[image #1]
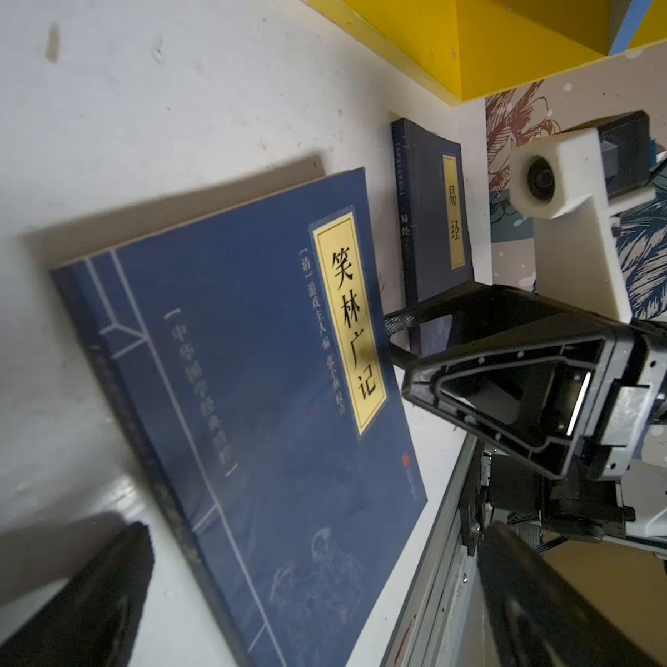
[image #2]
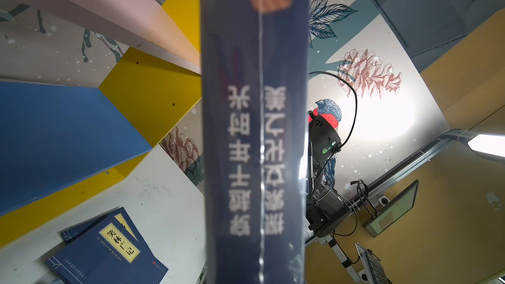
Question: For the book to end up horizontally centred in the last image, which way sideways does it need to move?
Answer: right

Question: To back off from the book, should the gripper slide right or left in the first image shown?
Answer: right

